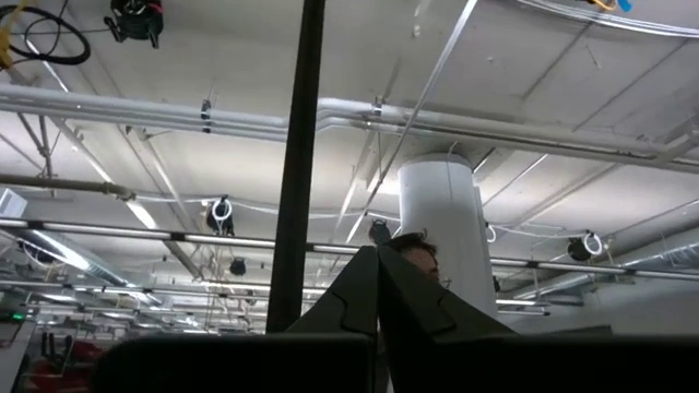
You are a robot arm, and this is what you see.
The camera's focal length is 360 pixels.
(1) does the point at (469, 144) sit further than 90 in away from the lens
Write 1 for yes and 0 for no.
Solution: 1
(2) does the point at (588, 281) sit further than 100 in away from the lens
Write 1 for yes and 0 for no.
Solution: 1
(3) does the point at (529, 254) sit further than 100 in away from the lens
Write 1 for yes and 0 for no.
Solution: 1
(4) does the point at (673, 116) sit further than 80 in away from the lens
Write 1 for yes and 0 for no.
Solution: 1
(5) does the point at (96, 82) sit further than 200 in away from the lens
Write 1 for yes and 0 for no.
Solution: 0
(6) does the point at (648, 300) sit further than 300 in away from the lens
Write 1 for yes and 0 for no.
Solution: 0
